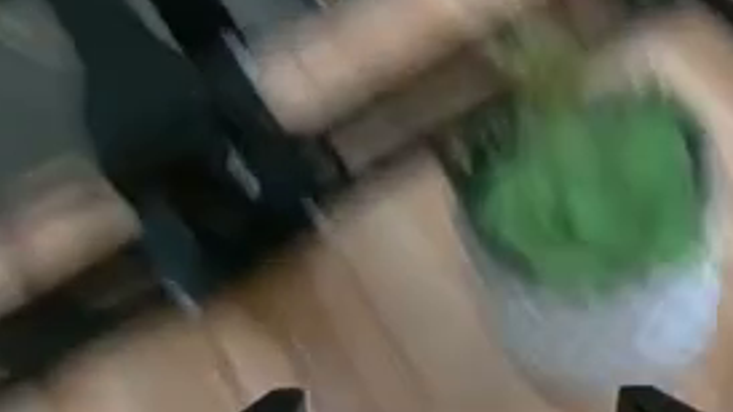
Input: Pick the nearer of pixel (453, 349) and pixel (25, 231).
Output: Pixel (453, 349).
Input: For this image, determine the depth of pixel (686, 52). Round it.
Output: 62 centimeters.
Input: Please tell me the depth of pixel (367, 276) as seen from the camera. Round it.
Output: 58 centimeters.
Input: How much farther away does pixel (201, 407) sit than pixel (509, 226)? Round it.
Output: 17 centimeters.
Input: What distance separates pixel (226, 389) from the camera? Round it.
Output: 56 centimeters.
